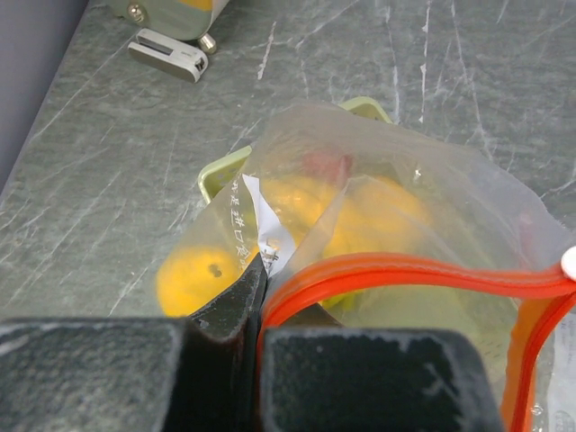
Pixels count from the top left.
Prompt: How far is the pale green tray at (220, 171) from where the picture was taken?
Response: Approximately 355 mm.

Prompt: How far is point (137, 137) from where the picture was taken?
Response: Approximately 455 mm.

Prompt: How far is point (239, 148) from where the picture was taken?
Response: Approximately 451 mm.

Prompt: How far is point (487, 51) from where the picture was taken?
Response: Approximately 501 mm.

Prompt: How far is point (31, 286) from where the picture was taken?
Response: Approximately 397 mm.

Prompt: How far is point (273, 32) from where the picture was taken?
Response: Approximately 509 mm.

